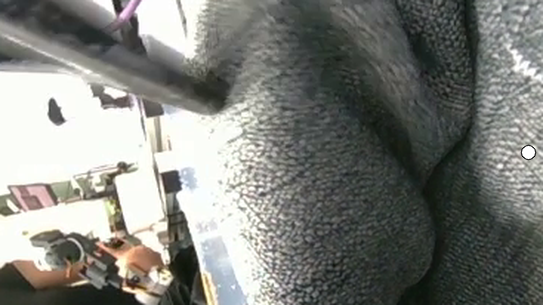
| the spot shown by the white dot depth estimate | 92 mm |
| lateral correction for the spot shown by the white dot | right |
